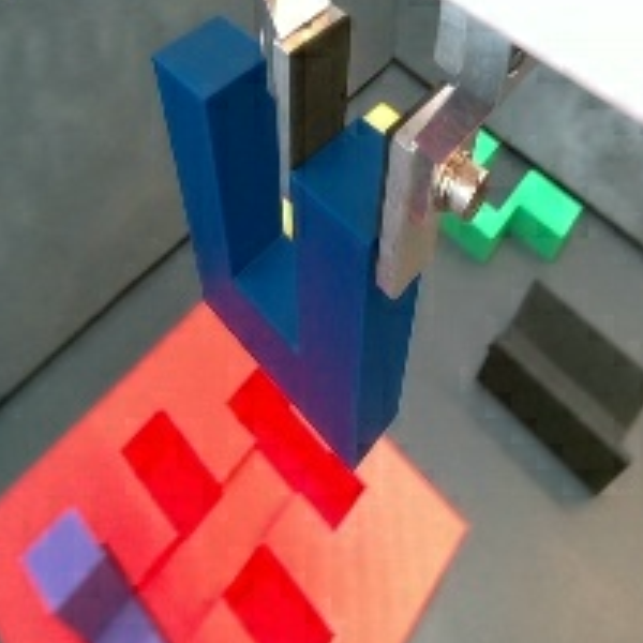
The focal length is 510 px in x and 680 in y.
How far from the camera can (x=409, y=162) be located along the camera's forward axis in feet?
0.360

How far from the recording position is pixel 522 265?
513 mm

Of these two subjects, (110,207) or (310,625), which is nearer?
(310,625)

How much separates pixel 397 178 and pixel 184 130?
10.2 centimetres

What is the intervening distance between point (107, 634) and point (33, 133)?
296 millimetres

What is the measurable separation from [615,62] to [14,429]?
44.5cm

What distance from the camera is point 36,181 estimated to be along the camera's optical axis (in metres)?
0.408

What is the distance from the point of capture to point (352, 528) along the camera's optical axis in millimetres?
328

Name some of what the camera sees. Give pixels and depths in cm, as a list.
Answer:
- board [387, 596]: 31.1 cm

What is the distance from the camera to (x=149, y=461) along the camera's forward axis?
369 millimetres

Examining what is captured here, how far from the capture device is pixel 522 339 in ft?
1.520

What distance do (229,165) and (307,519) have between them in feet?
0.659

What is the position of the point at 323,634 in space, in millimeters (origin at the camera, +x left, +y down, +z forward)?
(-1, 154, 328)

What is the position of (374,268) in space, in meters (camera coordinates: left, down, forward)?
(-0.015, -0.011, 0.141)

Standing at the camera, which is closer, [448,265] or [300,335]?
[300,335]

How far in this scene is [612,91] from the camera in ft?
0.224

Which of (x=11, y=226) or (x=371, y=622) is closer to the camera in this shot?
(x=371, y=622)

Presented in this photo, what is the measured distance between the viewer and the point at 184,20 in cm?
47.7
